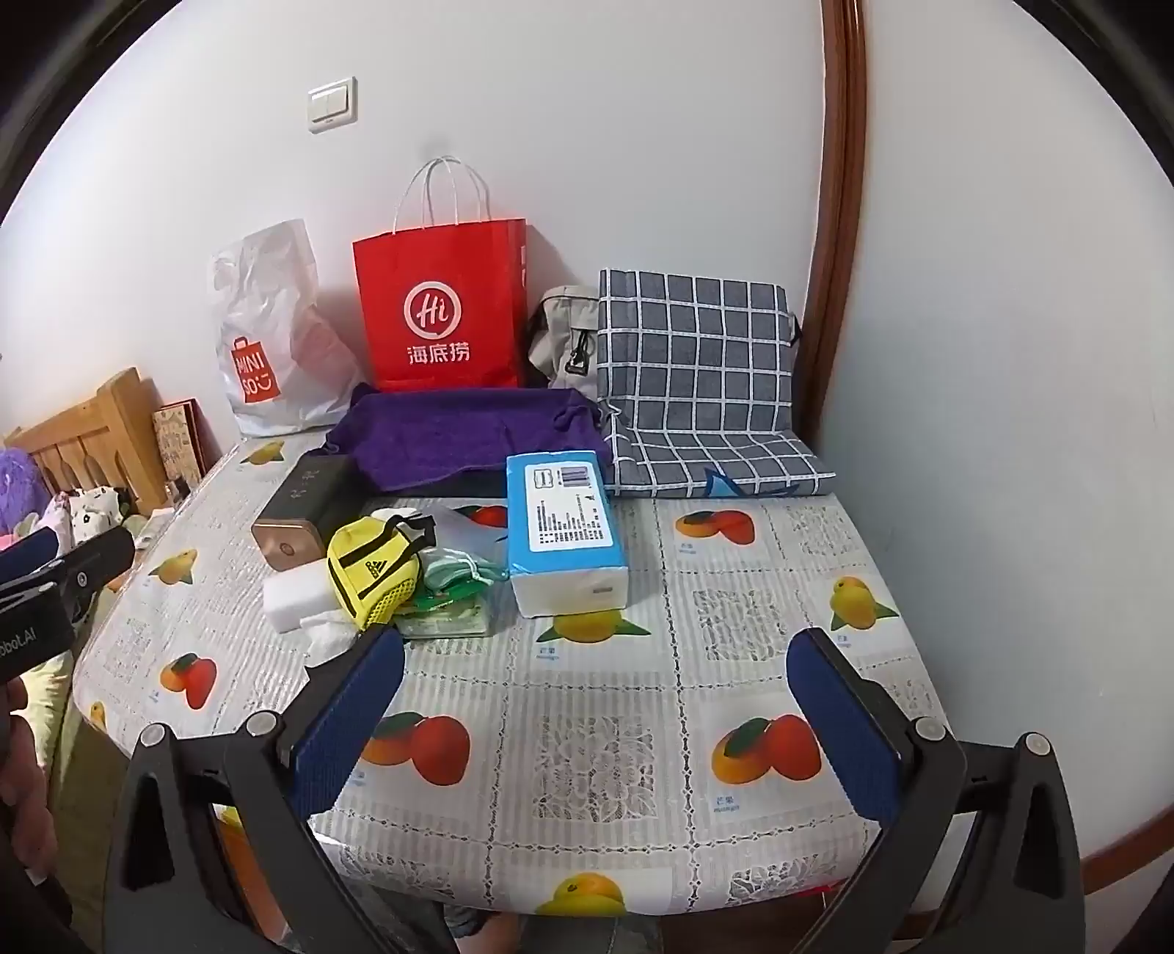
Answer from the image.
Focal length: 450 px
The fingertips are nineteen centimetres off the tabletop.
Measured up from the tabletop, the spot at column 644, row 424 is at two centimetres.
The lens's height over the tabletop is twenty-nine centimetres.
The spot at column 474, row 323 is thirteen centimetres above the tabletop.
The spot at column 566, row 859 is zero centimetres above the tabletop.
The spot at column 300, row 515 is six centimetres above the tabletop.
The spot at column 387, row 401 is three centimetres above the tabletop.
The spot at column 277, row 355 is fourteen centimetres above the tabletop.
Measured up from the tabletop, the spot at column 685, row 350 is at eleven centimetres.
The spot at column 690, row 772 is zero centimetres above the tabletop.
